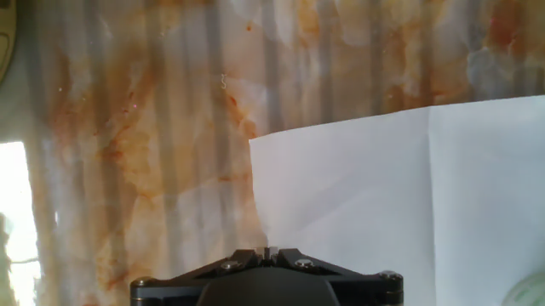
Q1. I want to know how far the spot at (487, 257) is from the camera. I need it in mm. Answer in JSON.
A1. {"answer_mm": 320}

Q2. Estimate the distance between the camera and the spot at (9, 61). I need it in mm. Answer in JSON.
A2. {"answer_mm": 251}

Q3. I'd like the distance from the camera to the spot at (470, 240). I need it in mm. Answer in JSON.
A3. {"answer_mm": 316}

